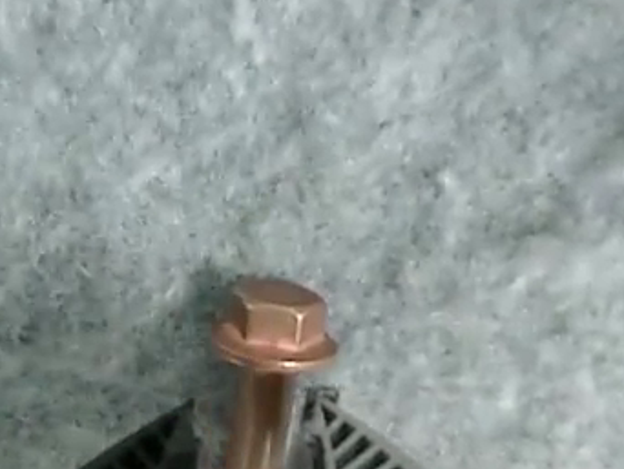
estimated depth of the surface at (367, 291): 0.133 m.
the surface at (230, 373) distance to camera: 0.136 m.
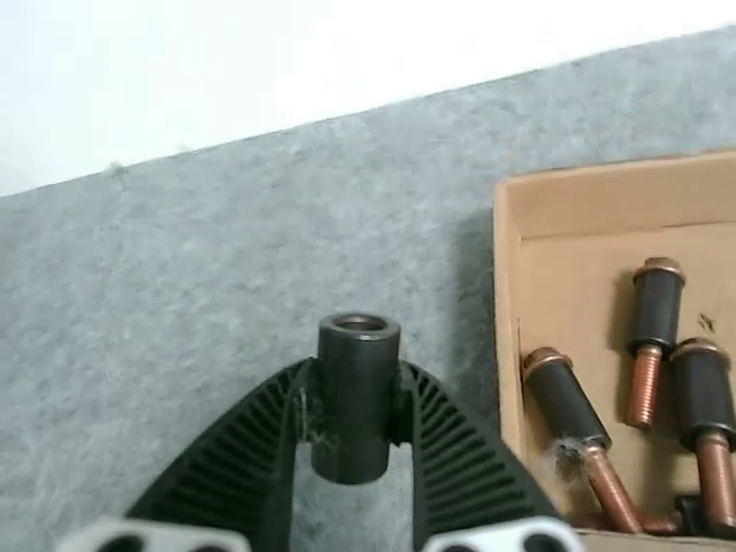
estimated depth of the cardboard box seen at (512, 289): 0.216 m.
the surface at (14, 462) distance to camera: 0.257 m.
